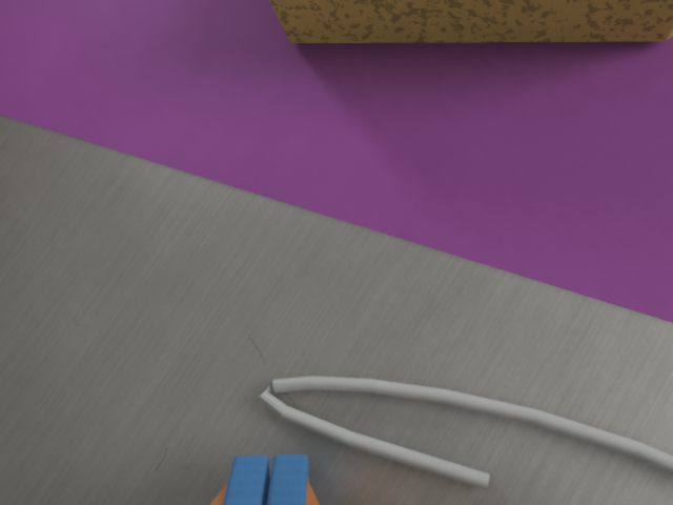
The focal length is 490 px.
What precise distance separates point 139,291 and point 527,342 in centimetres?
11.2

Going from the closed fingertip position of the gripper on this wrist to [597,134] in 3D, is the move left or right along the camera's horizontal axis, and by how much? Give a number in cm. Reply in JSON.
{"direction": "right", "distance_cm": 8.3}

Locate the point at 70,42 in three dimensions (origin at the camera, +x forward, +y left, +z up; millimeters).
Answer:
(191, 102, 81)

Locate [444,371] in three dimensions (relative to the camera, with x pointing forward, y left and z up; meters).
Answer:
(0.123, -0.027, -0.030)

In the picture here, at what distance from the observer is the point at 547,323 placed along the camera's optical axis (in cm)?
12.0

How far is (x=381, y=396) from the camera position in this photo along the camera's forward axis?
0.410ft

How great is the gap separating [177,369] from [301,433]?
41 millimetres

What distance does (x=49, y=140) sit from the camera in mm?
180

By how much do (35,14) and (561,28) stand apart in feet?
0.651

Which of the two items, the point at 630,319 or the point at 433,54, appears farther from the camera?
the point at 433,54

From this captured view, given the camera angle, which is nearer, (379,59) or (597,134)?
(597,134)

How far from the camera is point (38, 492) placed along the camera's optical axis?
14.2 cm

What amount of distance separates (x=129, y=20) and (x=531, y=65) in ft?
0.475

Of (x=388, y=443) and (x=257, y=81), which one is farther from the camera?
(x=257, y=81)

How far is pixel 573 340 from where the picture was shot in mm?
117

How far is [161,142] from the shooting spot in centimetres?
16.6

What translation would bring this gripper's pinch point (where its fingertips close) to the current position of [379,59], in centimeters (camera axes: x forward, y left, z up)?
(3.7, -2.8, 11.1)

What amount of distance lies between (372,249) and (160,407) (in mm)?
74

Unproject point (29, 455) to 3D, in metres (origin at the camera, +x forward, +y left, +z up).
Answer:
(0.146, 0.090, -0.060)

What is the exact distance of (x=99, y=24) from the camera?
19.0 centimetres

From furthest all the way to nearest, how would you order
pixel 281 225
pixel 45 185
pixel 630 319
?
1. pixel 45 185
2. pixel 281 225
3. pixel 630 319

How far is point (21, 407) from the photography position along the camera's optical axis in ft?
0.495

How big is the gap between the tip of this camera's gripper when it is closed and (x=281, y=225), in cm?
6.7

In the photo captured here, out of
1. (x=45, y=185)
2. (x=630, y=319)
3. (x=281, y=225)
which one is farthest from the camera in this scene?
(x=45, y=185)

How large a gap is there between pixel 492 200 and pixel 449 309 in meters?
0.032

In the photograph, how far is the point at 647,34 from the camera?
0.128 m
